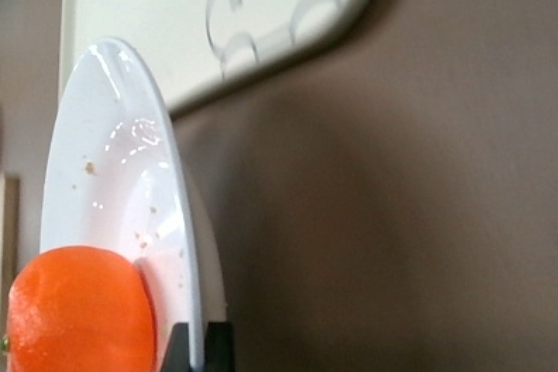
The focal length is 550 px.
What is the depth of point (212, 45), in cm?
28.0
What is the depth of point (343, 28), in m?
0.201
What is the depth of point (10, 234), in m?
0.678
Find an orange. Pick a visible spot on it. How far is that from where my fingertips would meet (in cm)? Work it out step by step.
Where the fingertips would meet: at (207, 357), depth ≈ 16.4 cm
Orange: at (81, 326), depth ≈ 21.1 cm
Forward = object depth − fingertip depth = 21.1 − 16.4 = 4.7 cm
Right of the fingertips ≈ -5.2 cm
Down from the fingertips ≈ 0.5 cm
Distance = √(forward² + right² + down²) = √(4.7² + (-5.2)² + 0.5²) = 7.0 cm
